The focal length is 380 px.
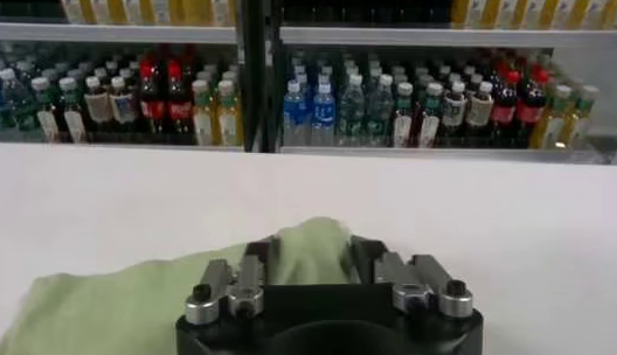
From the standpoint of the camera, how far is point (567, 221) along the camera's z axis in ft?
0.825

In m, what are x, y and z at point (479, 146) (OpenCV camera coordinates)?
(0.494, -0.090, 1.101)

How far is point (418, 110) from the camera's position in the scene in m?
1.065

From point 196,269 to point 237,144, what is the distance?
0.889 metres

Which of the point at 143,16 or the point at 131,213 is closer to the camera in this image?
the point at 131,213

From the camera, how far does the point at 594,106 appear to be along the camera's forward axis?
3.490ft

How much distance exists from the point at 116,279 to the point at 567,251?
25.7 centimetres

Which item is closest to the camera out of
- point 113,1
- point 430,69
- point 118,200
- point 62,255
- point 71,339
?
point 71,339

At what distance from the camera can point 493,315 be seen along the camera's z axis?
19.3 centimetres

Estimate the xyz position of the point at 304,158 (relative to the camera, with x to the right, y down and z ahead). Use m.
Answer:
(-0.003, -0.015, 0.301)

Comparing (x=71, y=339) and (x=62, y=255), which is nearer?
(x=71, y=339)

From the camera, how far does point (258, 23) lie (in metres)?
0.850

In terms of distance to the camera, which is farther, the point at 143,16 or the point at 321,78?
the point at 321,78

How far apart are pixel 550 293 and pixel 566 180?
122mm

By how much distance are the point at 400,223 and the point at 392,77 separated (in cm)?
84.5

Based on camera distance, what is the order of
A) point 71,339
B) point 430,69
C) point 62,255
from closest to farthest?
point 71,339
point 62,255
point 430,69

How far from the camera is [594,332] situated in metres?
0.187

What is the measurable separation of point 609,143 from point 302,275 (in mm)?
1191

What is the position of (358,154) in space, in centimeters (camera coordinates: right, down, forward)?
(14.0, -6.5, 108.3)

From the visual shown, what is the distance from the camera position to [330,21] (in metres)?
0.949

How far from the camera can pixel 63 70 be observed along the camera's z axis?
1.092 meters

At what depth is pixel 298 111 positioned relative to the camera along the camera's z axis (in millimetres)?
1041

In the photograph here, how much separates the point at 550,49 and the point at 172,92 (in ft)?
3.950
